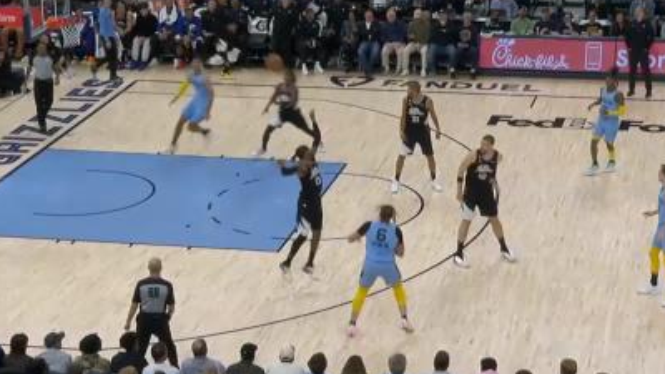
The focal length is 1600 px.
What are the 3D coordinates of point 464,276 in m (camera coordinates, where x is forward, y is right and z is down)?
(20.64, 1.70, 1.16)

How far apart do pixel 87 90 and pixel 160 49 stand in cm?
266

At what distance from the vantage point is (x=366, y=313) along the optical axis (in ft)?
63.8

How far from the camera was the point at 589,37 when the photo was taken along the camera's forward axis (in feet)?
102

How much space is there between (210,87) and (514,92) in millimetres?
7045

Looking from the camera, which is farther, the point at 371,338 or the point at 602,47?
the point at 602,47

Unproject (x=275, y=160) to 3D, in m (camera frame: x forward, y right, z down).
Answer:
(25.85, -0.92, -0.43)

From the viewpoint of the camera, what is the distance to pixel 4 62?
98.6 ft

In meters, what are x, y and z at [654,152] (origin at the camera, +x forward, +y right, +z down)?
(26.02, 5.23, -0.57)

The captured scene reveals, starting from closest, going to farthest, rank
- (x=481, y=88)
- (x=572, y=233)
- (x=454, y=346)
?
1. (x=454, y=346)
2. (x=572, y=233)
3. (x=481, y=88)

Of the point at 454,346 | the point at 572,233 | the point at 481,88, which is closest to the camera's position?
the point at 454,346

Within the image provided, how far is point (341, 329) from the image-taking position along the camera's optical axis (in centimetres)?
1895

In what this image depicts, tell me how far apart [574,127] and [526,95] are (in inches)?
99.5

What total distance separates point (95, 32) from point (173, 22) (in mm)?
1612

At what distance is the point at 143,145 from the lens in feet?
88.3

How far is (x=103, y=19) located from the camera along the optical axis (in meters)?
31.2

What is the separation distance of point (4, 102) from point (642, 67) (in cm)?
1189

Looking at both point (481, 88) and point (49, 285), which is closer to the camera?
point (49, 285)

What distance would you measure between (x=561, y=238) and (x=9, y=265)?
24.5 ft

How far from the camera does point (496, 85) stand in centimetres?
3096

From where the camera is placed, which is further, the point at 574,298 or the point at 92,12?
the point at 92,12

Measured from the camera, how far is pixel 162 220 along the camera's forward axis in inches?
904

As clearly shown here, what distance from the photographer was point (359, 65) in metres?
32.2
